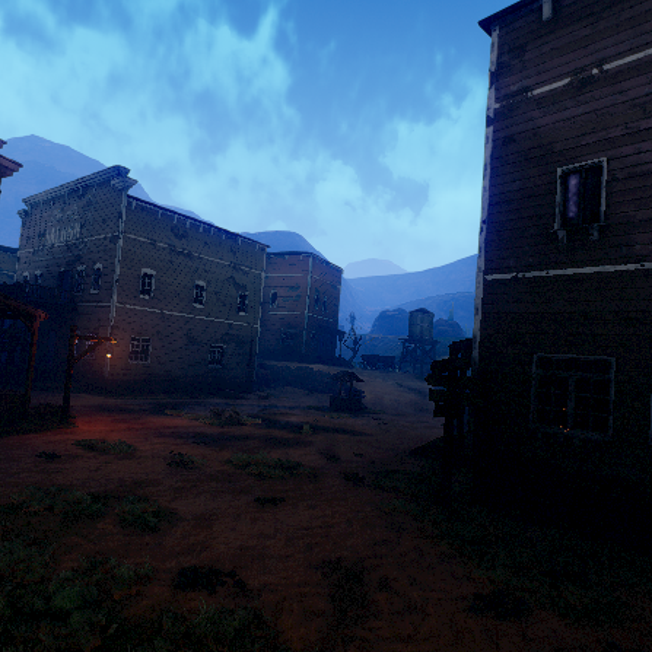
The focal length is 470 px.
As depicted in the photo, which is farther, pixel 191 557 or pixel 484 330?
pixel 484 330

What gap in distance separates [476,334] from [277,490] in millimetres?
5663

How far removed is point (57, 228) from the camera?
1170 inches

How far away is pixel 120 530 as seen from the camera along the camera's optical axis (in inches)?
277

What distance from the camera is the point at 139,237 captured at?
26.2m

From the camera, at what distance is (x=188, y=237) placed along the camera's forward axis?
95.6 ft

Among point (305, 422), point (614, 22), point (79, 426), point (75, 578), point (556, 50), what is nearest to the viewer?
point (75, 578)

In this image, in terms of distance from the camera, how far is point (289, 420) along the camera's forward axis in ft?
68.3

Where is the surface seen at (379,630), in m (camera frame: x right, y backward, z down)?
(0.56, -5.05, 3.27)

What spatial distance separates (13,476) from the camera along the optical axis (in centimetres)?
912

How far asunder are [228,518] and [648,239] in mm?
8993

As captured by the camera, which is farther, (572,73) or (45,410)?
(45,410)

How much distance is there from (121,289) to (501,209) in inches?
831

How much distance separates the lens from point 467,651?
193 inches

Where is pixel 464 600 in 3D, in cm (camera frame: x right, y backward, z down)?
(169, -595, 340)

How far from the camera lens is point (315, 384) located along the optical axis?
38.2m

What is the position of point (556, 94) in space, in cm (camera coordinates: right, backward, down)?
(478, -1036, -487)

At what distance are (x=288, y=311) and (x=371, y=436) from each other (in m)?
30.5

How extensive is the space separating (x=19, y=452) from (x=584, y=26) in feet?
51.9

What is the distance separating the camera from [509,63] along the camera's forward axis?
11145 mm

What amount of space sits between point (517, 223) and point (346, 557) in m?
7.76

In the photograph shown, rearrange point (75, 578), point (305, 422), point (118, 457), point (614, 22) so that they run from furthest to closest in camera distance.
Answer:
point (305, 422), point (118, 457), point (614, 22), point (75, 578)

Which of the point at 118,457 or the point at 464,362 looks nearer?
the point at 464,362
